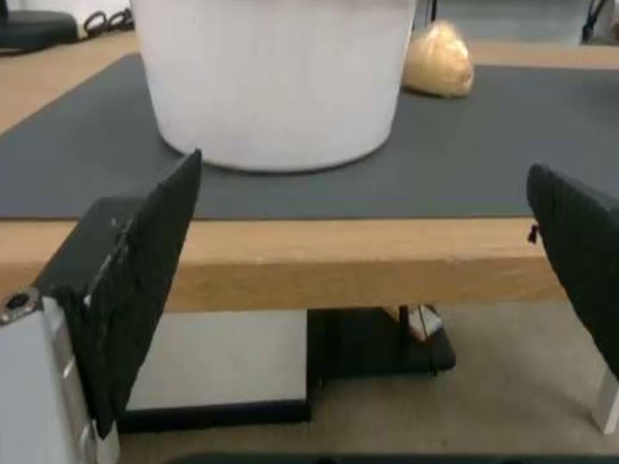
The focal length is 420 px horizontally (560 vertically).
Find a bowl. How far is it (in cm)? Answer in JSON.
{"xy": [269, 66], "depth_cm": 27.1}
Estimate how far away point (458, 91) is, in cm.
47.1
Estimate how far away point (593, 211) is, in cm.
10.0
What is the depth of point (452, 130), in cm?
40.2
